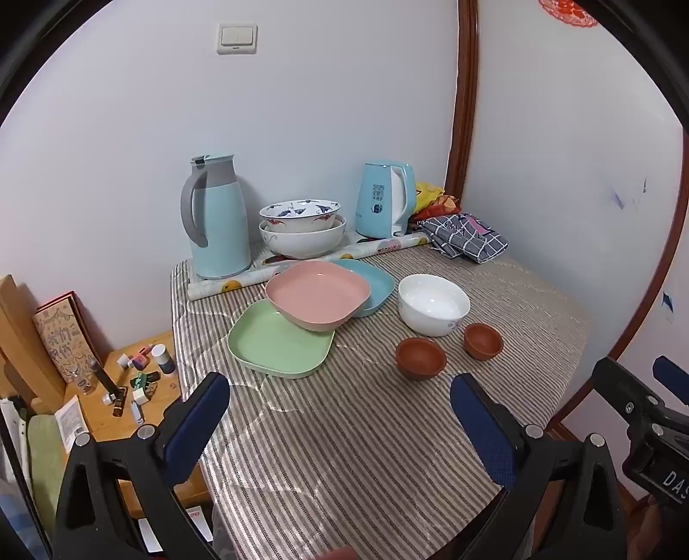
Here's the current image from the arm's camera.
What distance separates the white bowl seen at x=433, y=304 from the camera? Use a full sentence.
In this image, the depth of the white bowl seen at x=433, y=304 is roughly 44.2 centimetres.

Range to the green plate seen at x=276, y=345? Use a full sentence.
The range from the camera to the green plate seen at x=276, y=345 is 36.8 centimetres.

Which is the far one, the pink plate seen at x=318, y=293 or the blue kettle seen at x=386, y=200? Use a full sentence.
Given the pink plate seen at x=318, y=293 and the blue kettle seen at x=386, y=200, the farther one from the lens is the blue kettle.

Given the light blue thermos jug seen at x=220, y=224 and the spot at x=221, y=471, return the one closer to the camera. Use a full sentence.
Comparing the light blue thermos jug seen at x=220, y=224 with the spot at x=221, y=471, the nearer to the camera is the spot at x=221, y=471.

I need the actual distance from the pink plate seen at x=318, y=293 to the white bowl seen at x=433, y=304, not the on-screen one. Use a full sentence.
A straight line from the pink plate seen at x=318, y=293 to the white bowl seen at x=433, y=304 would be 19.9 centimetres long.

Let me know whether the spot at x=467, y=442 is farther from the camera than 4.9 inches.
yes

